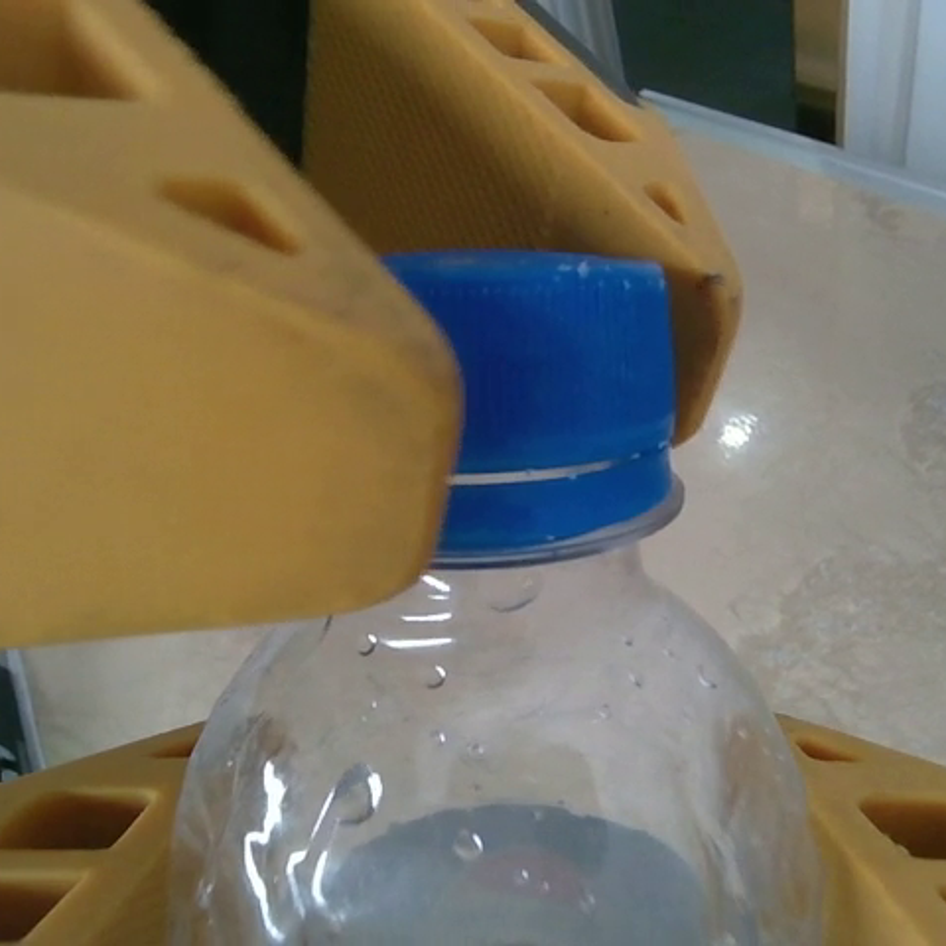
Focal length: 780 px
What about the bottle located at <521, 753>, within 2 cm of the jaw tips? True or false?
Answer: False.
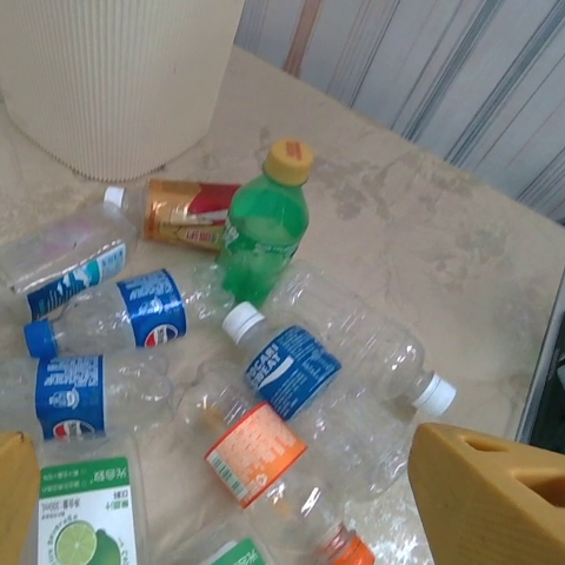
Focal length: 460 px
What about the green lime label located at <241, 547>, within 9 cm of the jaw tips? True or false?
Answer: False.
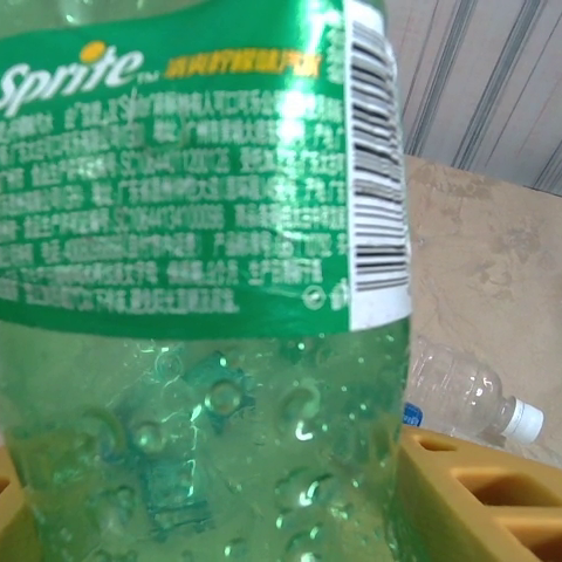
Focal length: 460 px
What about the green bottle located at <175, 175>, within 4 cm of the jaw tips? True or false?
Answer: False.
